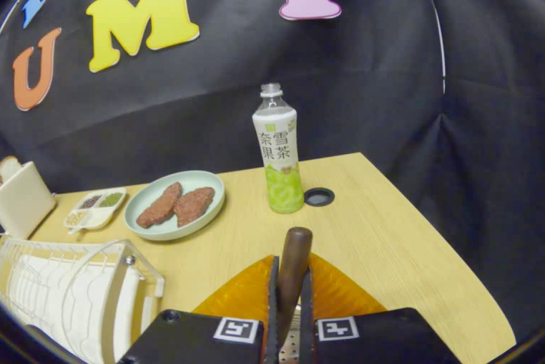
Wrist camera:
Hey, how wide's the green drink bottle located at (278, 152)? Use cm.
About 4.6 centimeters.
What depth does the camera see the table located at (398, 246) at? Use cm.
Maybe 25.1 centimeters.
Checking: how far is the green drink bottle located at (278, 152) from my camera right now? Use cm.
Approximately 28.3 centimeters.
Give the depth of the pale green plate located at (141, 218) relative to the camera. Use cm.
Its depth is about 32.3 centimeters.
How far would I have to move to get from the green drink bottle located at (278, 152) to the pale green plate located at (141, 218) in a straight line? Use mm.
Estimated: 271 millimeters.
